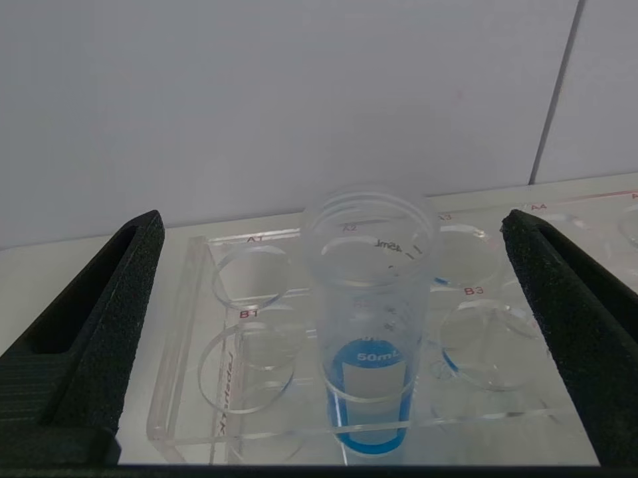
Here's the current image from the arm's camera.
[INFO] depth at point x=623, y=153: 275 millimeters
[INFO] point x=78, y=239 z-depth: 300 millimeters
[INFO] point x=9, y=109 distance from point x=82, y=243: 102 millimeters
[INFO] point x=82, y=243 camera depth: 296 millimeters
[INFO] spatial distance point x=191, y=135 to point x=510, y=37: 178 millimeters
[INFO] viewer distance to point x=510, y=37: 219 millimeters
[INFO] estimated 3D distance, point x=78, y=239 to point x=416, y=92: 248 millimeters
